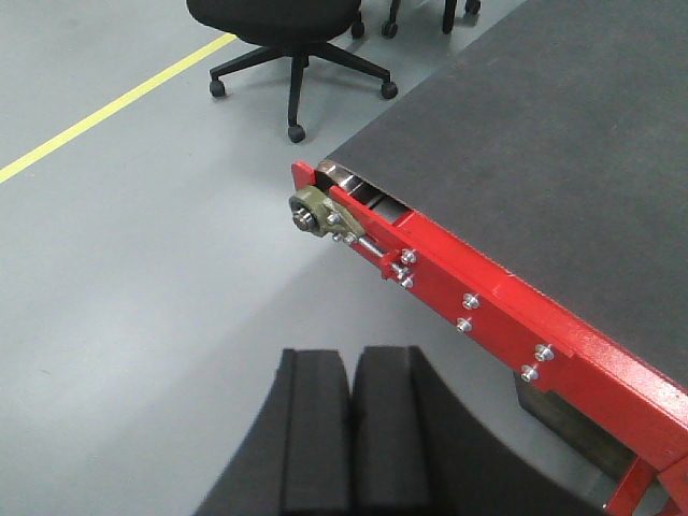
Depth of pixel <86, 290> from the viewer?
[A] 150 cm [B] 299 cm [C] 75 cm [D] 598 cm
Answer: A
Which object has the greater depth, pixel <384, 166> or pixel <662, 458>?
[A] pixel <662, 458> [B] pixel <384, 166>
Answer: B
Kindly provide the distance between pixel <662, 458> and pixel <55, 77>.
[A] 121 cm [B] 760 cm [C] 412 cm [D] 223 cm
Answer: D
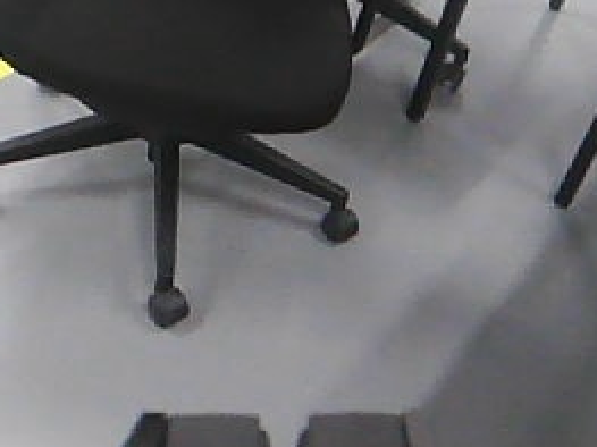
Depth of pixel <289, 355> from the viewer?
[A] 89 cm [B] 168 cm
Answer: B
Kindly provide the distance between pixel <593, 391> and pixel <443, 214>.
[A] 42 cm [B] 70 cm [C] 15 cm [D] 26 cm
Answer: A
